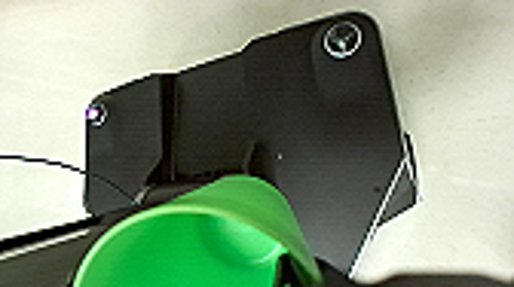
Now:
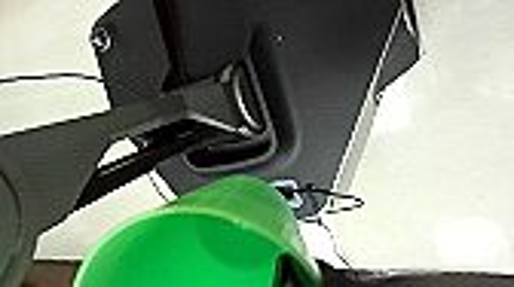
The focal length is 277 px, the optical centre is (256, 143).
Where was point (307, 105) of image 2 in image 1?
hidden
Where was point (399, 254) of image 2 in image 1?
out of view
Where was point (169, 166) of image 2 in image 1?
hidden
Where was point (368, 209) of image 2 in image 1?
out of view
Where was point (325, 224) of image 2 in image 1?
out of view
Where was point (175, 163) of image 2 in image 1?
hidden
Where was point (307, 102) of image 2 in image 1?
hidden
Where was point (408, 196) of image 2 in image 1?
out of view
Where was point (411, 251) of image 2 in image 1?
out of view
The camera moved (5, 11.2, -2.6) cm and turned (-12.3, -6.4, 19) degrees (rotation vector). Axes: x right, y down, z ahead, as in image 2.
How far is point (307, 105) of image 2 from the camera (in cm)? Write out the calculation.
Same point in image 1: hidden, so can't triangulate
Depth ~ 44.7 cm
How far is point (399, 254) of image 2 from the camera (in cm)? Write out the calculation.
Same point in image 1: out of view, so can't triangulate
Depth ~ 78.9 cm
